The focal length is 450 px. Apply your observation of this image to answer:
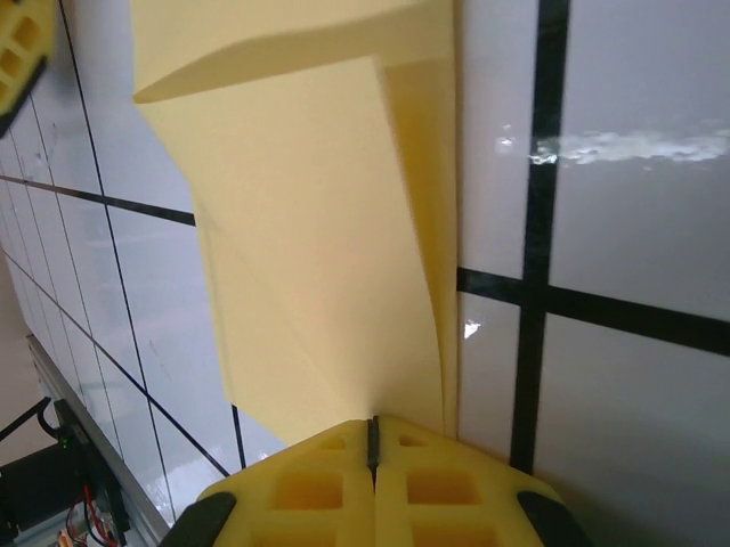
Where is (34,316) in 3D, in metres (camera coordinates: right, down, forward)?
(-0.384, 0.044, 0.520)

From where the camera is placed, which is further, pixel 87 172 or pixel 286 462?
pixel 87 172

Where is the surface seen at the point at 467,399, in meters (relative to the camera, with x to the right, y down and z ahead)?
(0.017, 0.021, 0.077)

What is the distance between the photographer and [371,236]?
0.254ft

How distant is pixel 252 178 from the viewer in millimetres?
97

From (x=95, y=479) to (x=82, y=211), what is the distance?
29.0cm

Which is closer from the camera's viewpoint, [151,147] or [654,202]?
[654,202]

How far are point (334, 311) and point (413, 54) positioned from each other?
4.9cm

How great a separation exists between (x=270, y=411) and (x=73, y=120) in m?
0.171

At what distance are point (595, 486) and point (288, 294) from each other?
68mm

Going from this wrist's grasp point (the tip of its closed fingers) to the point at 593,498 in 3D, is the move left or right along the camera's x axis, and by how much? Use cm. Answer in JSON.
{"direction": "right", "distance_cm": 3.1}

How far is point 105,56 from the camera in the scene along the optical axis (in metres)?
0.156

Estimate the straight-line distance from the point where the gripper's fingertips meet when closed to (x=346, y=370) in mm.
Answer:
16

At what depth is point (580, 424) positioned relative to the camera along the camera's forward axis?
0.206 ft

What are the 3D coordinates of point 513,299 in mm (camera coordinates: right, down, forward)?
(22, 3, 65)

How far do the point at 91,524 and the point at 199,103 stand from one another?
0.472 meters

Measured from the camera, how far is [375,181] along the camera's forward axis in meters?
0.073

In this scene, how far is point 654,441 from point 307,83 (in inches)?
2.91

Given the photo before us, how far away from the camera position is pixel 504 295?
6.6 cm

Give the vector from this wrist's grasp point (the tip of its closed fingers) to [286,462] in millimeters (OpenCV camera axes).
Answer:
(-14, -5, -21)

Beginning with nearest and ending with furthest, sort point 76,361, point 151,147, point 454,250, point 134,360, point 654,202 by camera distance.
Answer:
point 654,202
point 454,250
point 151,147
point 134,360
point 76,361

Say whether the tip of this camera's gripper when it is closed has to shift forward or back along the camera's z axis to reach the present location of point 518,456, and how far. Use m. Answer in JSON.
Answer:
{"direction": "back", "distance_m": 0.021}

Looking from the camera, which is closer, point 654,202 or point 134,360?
point 654,202

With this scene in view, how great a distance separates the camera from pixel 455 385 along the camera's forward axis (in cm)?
7.7

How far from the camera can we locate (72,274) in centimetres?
29.3

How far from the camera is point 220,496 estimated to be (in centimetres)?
6.3

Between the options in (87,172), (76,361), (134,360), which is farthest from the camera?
(76,361)
